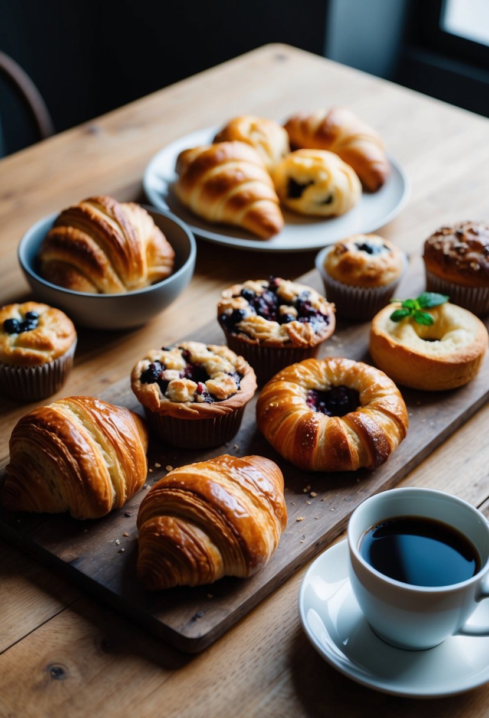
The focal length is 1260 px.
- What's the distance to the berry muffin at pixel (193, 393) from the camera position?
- The camera sees the berry muffin at pixel (193, 393) at a depth of 91.2 centimeters.
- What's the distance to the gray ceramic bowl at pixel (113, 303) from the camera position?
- The camera sees the gray ceramic bowl at pixel (113, 303) at a depth of 101.7 centimeters.
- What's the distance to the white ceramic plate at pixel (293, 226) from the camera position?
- The camera sees the white ceramic plate at pixel (293, 226) at a depth of 118.0 centimeters.
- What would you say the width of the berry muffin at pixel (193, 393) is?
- The real-world width of the berry muffin at pixel (193, 393) is close to 8.7 centimeters.
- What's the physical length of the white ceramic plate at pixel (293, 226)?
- In the real world, the longest dimension of the white ceramic plate at pixel (293, 226) is about 23.4 centimeters.
